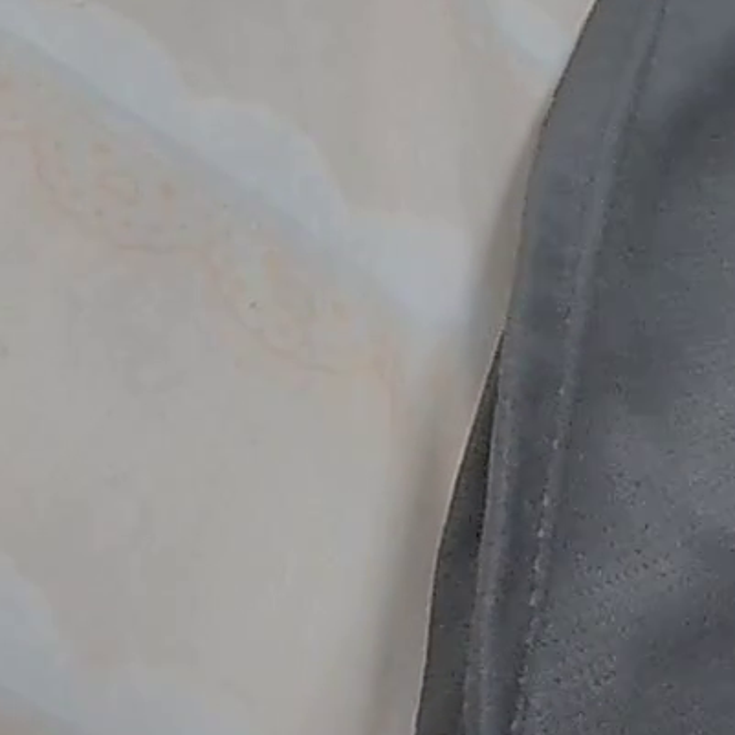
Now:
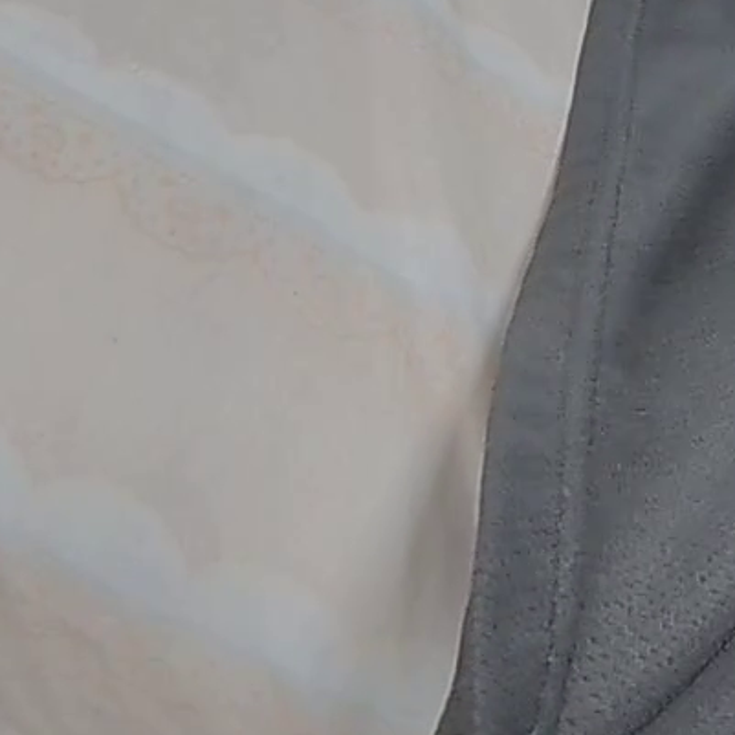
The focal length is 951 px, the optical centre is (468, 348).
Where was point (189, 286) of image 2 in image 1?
[113, 284]
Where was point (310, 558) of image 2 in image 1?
[241, 659]
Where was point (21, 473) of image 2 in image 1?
out of view
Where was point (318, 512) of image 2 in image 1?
[255, 598]
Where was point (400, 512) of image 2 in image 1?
[365, 603]
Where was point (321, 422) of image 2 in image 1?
[270, 477]
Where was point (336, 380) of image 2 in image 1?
[295, 421]
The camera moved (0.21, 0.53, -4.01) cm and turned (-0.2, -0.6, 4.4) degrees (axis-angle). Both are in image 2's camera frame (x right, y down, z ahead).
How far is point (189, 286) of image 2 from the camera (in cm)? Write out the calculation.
Same point in image 1: (113, 284)
Lens distortion: too large to triangulate
Depth by eye ≈ 16.3 cm
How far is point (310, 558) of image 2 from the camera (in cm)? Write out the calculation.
Same point in image 1: (241, 659)
Lens distortion: too large to triangulate
Depth by eye ≈ 15.2 cm
